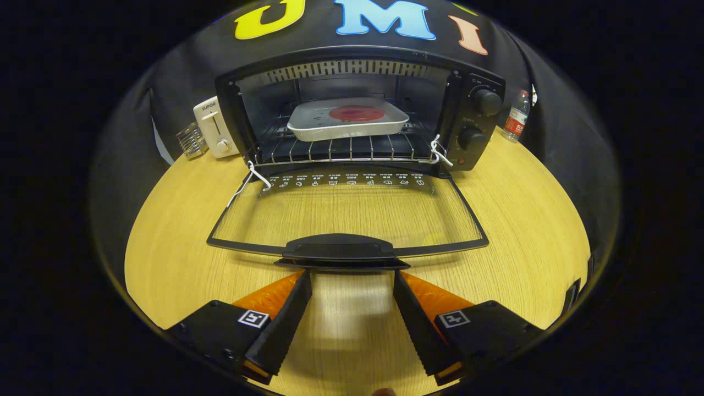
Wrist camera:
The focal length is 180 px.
Question: Which is farther from the spot the photo was taken from, the black toaster oven at (473,118) or the spot at pixel (363,239)?
Answer: the black toaster oven at (473,118)

Question: please estimate depth for the white square dish at (347,122)
In centimeters, please.
Answer: 19.1cm

Question: The spot at pixel (319,203) from the white square dish at (347,122), distance, in centimeters?
Answer: 11.7cm

Question: how far behind the spot at pixel (435,101), depth-wise, is the white pop-up toaster at (215,127), in centimeters?
Answer: 4.1cm

Question: I need to know which of the spot at pixel (363,329) and the spot at pixel (436,138) is farther from the camera.
Answer: the spot at pixel (436,138)

Question: What's the z-distance of the spot at pixel (399,173) from the camera, in centimeters?
Answer: 24.3cm

Question: Distance from the white pop-up toaster at (215,127) to the black toaster oven at (473,118), in centimeters?
Answer: 39.0cm

